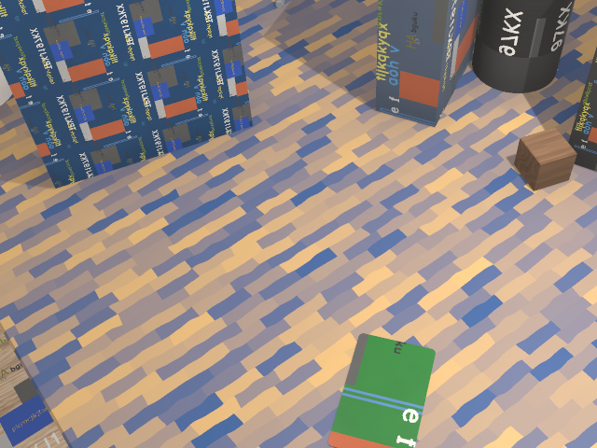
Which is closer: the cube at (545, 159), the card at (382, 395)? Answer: card
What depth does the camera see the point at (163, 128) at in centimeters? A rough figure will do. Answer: 65
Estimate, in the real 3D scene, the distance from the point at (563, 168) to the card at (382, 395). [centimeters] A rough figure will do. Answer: 24
